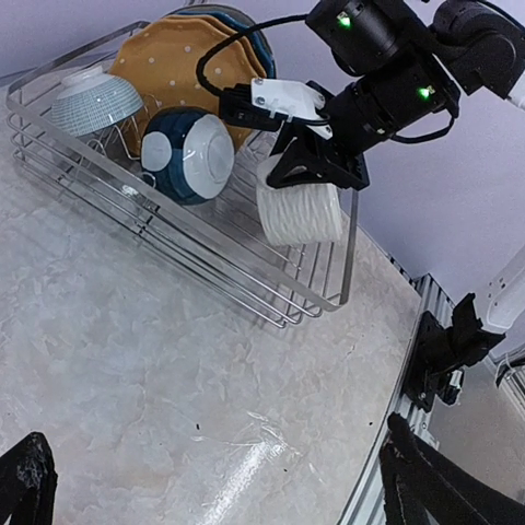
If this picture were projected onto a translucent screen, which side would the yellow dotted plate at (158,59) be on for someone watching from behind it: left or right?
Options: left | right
right
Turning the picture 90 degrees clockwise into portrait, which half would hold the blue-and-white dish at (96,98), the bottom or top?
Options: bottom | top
top
